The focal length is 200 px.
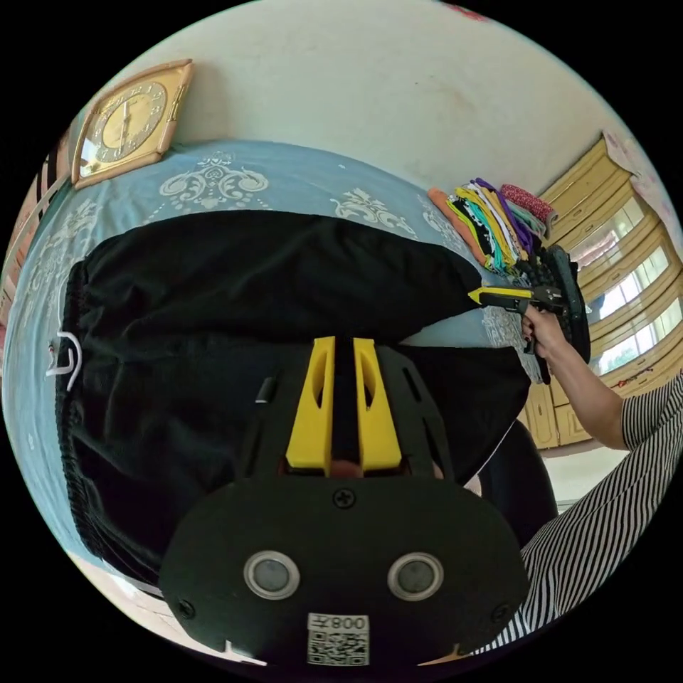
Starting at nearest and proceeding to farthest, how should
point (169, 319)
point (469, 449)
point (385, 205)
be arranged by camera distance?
1. point (169, 319)
2. point (469, 449)
3. point (385, 205)

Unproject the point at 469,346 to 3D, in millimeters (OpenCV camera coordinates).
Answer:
(315, -3, 452)

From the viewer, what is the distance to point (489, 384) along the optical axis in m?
0.404

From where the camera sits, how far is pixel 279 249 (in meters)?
0.302

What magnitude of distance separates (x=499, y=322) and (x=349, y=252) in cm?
60.7

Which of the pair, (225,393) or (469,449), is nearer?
(225,393)

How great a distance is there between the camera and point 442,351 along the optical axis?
1.237ft

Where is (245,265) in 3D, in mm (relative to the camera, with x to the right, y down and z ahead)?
(-148, -123, 265)

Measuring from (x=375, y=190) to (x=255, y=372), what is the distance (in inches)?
28.20

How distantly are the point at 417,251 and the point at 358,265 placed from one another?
0.238m

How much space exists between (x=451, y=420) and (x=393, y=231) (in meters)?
0.499

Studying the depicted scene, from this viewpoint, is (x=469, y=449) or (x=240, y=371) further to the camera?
(x=469, y=449)

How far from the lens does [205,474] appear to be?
0.158 metres

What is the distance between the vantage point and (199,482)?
0.151 m

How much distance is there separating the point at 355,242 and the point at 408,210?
432mm

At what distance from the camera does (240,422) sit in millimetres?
197

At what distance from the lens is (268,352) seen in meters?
0.235

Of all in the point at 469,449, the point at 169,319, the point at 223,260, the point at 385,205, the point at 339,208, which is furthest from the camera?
the point at 385,205

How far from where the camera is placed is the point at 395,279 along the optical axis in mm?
396

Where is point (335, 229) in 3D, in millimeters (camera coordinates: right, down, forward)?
(-19, -243, 375)

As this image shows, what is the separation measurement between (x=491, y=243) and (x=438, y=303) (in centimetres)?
59.3

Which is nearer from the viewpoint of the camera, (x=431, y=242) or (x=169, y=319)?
(x=169, y=319)

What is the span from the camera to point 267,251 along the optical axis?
29.0cm
